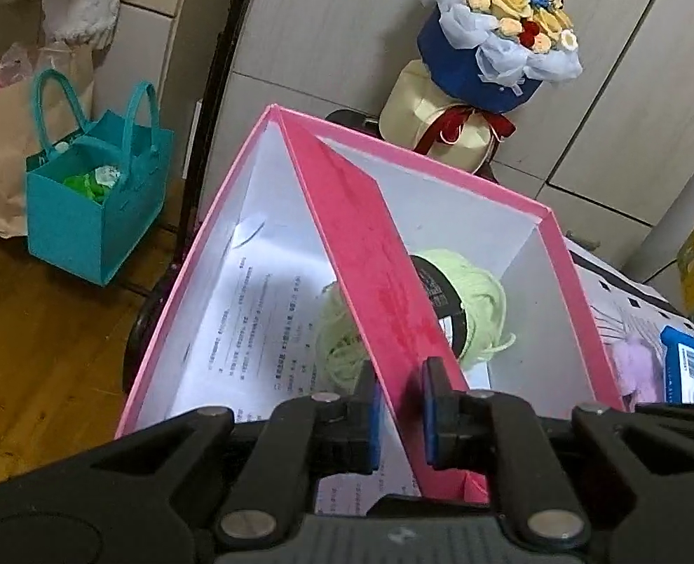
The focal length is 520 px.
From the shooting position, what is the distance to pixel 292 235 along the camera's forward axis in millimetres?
372

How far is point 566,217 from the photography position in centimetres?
114.0

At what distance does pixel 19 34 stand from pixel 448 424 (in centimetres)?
128.8

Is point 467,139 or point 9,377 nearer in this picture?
point 467,139

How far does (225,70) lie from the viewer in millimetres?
761

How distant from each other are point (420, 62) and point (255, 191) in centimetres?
57.1

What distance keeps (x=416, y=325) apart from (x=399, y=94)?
0.724m

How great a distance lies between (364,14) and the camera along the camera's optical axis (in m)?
0.861

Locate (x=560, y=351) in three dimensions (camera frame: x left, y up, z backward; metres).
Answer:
(-0.122, -0.042, -0.283)

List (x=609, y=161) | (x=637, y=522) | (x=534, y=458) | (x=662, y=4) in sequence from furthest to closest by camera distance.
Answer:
(x=609, y=161), (x=662, y=4), (x=534, y=458), (x=637, y=522)

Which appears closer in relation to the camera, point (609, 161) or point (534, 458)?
point (534, 458)

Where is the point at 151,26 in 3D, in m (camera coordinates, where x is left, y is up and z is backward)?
(0.441, 0.545, -0.988)

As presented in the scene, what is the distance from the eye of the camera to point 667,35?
32.35 inches

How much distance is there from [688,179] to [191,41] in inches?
48.01

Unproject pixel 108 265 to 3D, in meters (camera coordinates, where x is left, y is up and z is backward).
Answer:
(0.439, 0.025, -0.890)

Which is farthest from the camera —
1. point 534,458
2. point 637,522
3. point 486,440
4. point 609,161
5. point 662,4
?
point 609,161

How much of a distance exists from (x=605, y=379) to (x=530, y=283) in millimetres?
110

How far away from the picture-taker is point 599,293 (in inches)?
20.48

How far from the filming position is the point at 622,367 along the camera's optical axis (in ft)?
1.280

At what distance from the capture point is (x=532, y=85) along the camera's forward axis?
2.348 ft

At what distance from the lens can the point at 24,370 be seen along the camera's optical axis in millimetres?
893

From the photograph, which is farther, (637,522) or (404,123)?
(404,123)

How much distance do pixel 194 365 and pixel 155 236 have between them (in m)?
1.009
